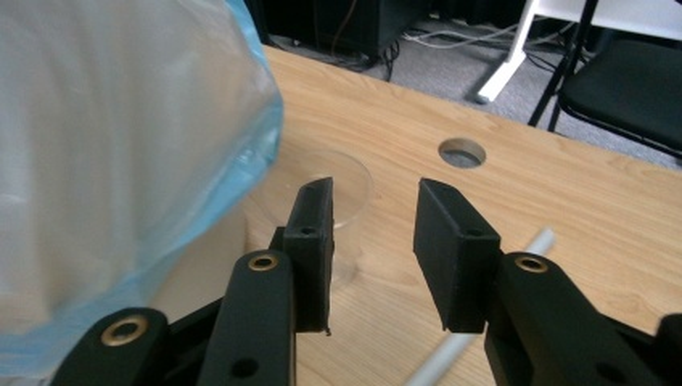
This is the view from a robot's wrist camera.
measured depth of point (x=41, y=336) ... 13.0 centimetres.
est. distance point (x=142, y=230) to point (x=23, y=177) ... 4.6 centimetres.
point-to-point distance point (x=364, y=314)–point (x=41, y=336) ... 18.4 centimetres.
distance from camera to point (x=591, y=135) ... 122.0 centimetres.
